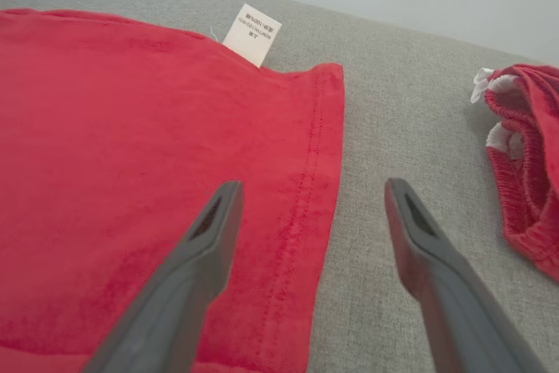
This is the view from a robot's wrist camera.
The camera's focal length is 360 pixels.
Query: Any idea how wide the label seen at (249, 39) is? In m, please. A rough figure will do.
Result: 0.03 m.
Query: Which is farther away in this picture, the label seen at (249, 39) or the garment seen at (60, 125)?
A. the garment
B. the label
Result: B. the label
